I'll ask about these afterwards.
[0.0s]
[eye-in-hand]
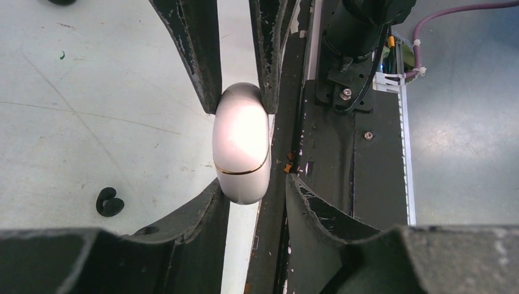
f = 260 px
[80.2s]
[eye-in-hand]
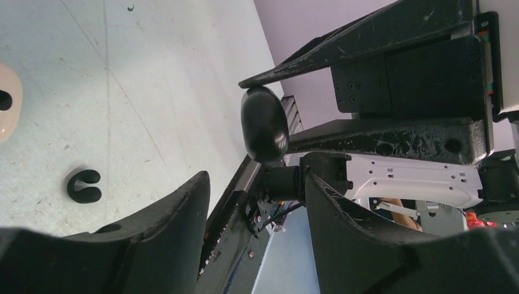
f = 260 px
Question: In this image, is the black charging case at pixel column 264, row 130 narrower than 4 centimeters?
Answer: Yes.

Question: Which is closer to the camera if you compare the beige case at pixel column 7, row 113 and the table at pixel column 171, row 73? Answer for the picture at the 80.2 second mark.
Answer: The beige case.

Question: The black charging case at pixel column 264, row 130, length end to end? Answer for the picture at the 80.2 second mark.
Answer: 4.5 centimeters.

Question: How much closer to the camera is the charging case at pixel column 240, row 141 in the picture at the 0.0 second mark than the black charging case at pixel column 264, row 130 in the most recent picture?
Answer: 3.5 centimeters.

